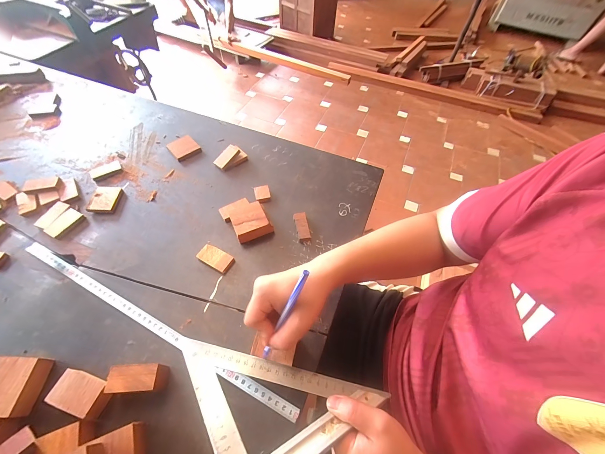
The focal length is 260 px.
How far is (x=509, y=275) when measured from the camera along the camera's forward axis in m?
0.264

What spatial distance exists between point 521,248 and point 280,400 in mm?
321

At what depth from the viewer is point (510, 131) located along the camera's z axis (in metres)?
2.027

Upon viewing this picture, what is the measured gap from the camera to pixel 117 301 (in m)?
0.391

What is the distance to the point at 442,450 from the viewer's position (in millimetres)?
317

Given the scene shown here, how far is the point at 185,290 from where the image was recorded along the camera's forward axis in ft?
1.329

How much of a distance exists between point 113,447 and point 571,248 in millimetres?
479

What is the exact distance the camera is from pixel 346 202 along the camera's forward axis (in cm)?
51.1

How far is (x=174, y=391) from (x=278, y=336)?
167mm

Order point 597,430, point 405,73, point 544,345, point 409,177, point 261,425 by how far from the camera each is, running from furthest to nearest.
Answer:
point 405,73 → point 409,177 → point 261,425 → point 544,345 → point 597,430

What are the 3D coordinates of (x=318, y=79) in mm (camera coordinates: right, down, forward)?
(136, -1259, 2249)

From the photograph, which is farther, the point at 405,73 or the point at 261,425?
the point at 405,73

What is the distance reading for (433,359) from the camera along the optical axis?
35.5 cm

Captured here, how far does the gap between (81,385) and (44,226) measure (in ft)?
0.965

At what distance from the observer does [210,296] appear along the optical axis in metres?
0.401

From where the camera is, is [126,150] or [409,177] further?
[409,177]

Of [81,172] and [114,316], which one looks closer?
[114,316]

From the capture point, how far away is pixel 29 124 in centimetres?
60.7

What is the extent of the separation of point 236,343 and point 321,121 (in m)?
1.995

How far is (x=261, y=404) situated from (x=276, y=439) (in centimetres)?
4.0

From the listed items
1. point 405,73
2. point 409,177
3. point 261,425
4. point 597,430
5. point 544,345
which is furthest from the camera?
point 405,73

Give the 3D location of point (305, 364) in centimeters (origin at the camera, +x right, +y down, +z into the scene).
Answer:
(0.4, 18.6, 35.7)

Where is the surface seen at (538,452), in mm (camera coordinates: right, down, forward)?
(208, 199, 232)
